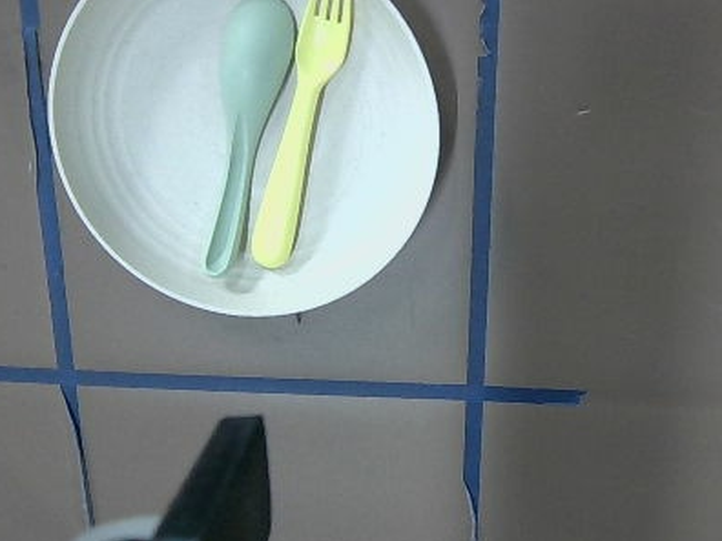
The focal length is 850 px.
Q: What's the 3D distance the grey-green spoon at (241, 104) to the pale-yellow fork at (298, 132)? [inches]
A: 1.2
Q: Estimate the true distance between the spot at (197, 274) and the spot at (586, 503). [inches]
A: 10.4
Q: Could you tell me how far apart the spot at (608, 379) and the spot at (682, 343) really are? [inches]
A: 1.8
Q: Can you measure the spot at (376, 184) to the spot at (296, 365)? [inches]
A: 4.7
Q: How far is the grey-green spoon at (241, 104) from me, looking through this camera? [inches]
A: 17.5
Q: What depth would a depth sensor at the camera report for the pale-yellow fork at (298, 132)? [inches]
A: 17.7
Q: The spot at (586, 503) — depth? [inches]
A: 19.9
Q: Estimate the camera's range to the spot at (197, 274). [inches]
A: 19.0
